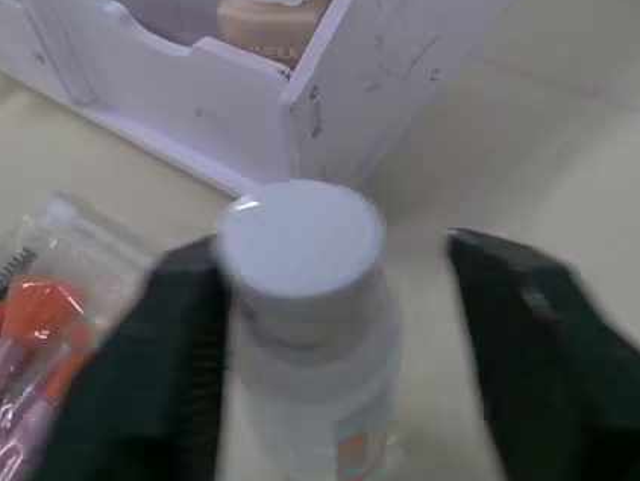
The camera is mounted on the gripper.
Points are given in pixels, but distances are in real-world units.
Q1. How far is the spot at pixel 234,81 to the spot at pixel 84,20? Tell me briefly.
A1. Close to 66 millimeters.

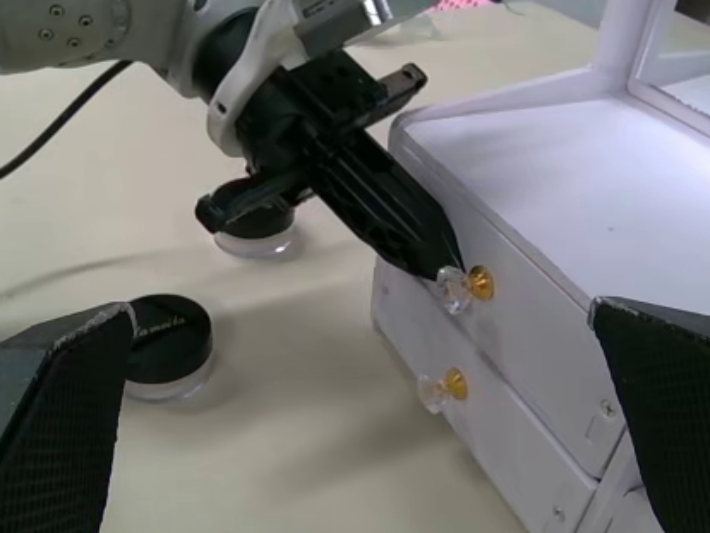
Q2. How far is the compact located at 170,345 to the spot at pixel 350,223? Tell me briefly.
A2. Close to 106 millimeters.

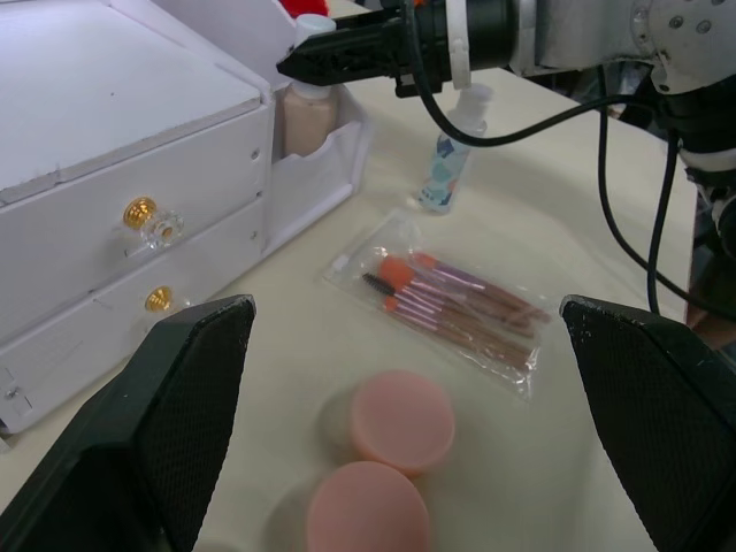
Q3. How far is the beige foundation bottle located at 309,115 to the spot at pixel 139,382? Tell me briefly.
A3. Close to 260 millimeters.

